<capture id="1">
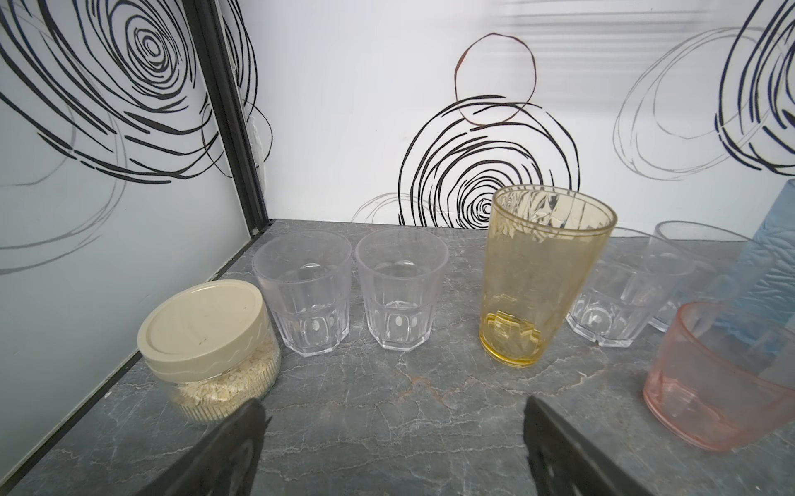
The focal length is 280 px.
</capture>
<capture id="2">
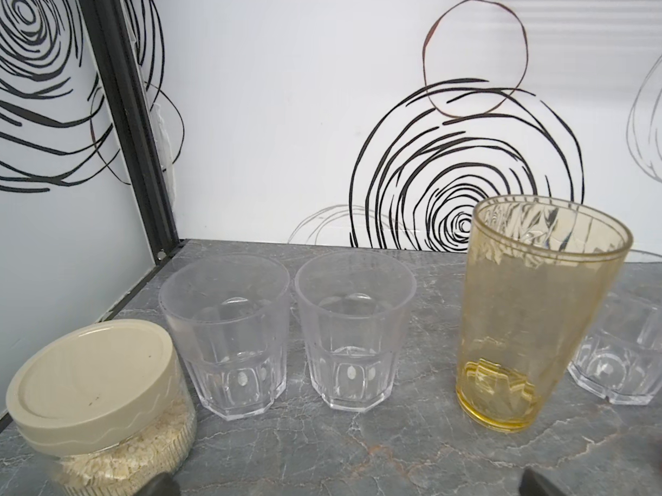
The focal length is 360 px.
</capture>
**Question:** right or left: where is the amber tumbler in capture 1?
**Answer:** Right

